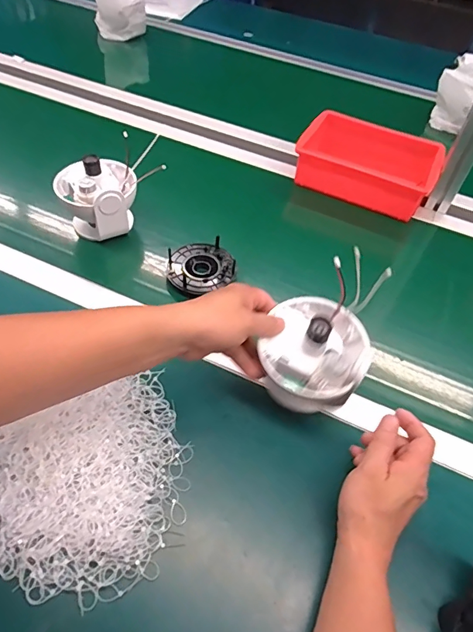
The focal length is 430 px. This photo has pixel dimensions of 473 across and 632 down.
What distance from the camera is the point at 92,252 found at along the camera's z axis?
0.679 m

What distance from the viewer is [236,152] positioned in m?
0.842

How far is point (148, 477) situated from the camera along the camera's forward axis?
1.437 feet

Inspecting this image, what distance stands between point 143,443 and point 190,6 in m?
1.398

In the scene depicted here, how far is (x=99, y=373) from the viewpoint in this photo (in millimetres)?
394

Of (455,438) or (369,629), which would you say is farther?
(455,438)

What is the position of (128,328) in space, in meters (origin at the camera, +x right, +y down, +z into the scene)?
(-0.097, 0.011, 0.385)

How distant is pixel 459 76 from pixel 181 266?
75.0cm

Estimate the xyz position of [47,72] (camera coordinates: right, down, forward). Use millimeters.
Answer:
(-450, -580, 1028)

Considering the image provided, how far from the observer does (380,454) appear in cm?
40.0

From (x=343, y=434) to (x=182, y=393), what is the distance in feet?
0.641

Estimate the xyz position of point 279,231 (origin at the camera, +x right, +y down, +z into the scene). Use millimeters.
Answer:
(84, -164, 840)

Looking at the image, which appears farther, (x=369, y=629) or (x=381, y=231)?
(x=381, y=231)

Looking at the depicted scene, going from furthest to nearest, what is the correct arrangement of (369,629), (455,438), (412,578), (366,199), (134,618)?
(366,199), (455,438), (412,578), (134,618), (369,629)

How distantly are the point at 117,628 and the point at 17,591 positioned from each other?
0.312 ft

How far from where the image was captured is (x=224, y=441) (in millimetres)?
490

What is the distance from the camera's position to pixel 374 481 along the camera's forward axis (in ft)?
1.268

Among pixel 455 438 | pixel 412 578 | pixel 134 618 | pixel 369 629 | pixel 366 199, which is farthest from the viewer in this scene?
pixel 366 199

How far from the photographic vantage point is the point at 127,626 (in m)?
0.371

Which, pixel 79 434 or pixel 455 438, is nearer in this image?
pixel 79 434

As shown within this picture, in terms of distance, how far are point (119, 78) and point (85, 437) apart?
3.634ft

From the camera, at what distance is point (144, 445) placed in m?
0.455

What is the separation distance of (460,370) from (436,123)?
646 millimetres
